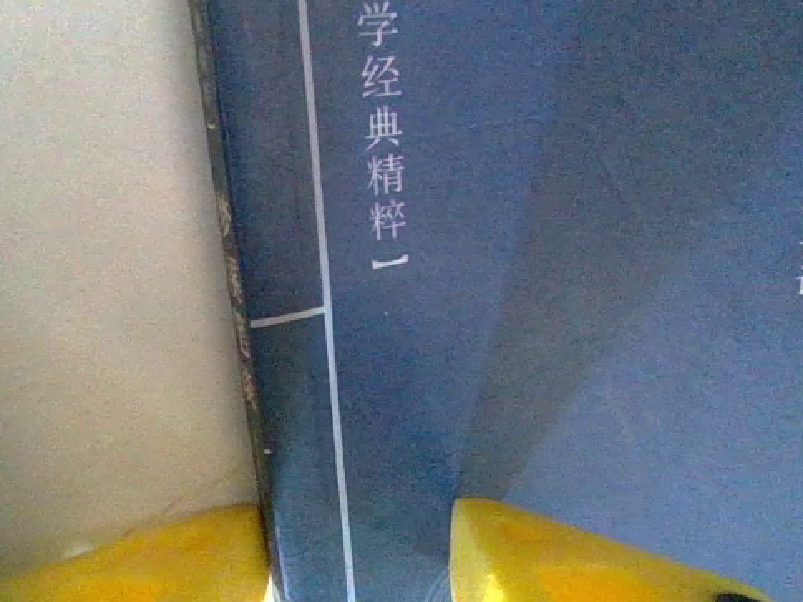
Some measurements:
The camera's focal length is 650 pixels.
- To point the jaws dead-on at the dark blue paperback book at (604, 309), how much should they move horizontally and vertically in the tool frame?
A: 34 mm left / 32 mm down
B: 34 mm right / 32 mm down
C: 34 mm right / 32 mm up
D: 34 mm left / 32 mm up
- C
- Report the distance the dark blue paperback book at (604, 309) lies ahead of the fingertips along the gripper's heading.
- 9 mm
